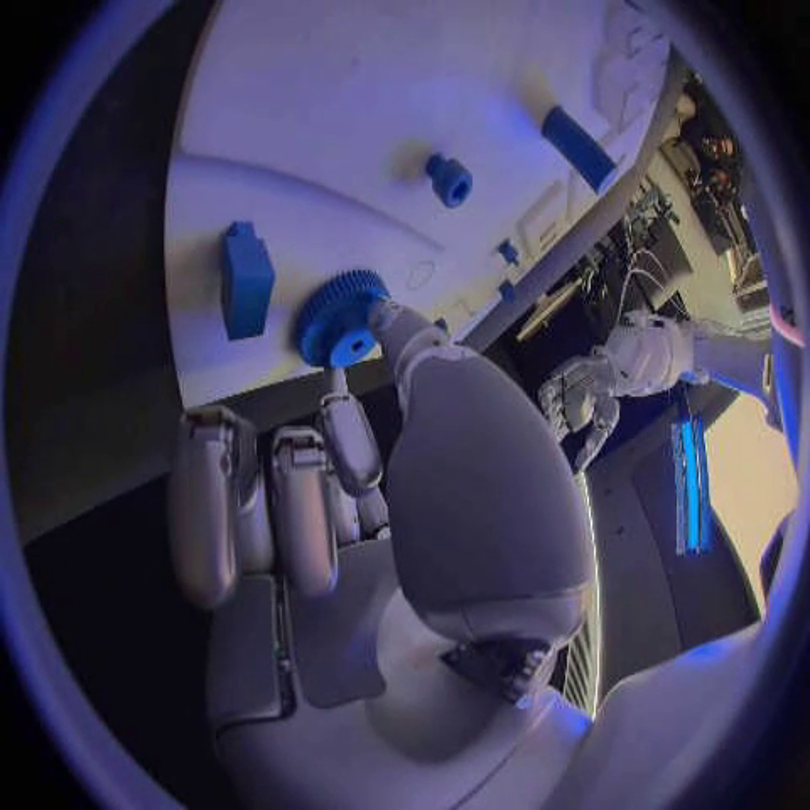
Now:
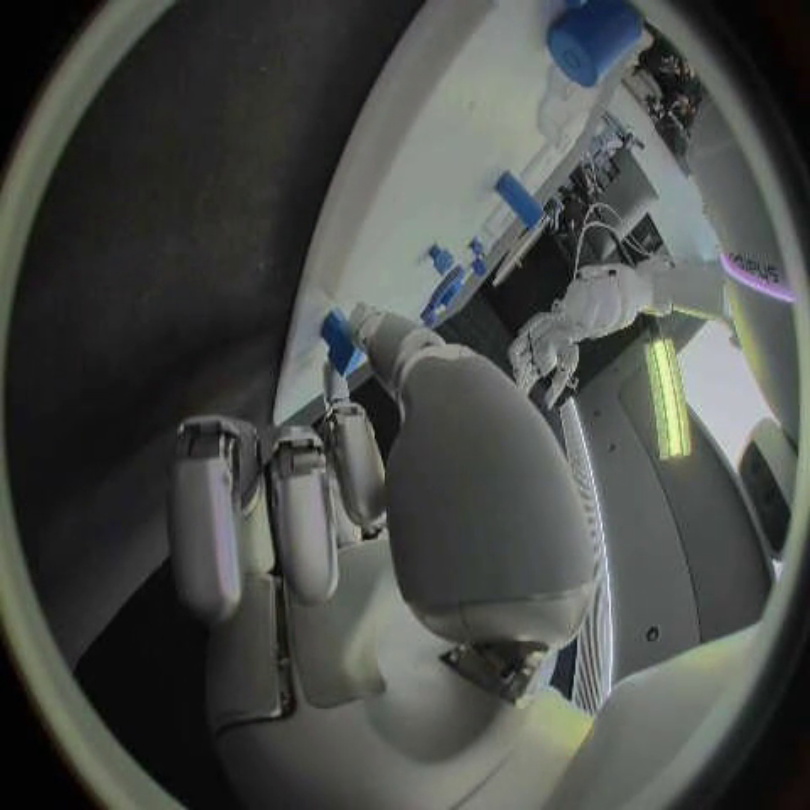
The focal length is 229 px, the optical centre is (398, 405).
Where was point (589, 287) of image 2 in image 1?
[637, 334]
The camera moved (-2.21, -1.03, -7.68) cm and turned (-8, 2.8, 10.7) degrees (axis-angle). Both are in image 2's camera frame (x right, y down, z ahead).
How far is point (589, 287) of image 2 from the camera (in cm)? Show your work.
In image 1: (637, 334)
Lens distortion: too large to triangulate
Depth by eye ≈ 28.4 cm
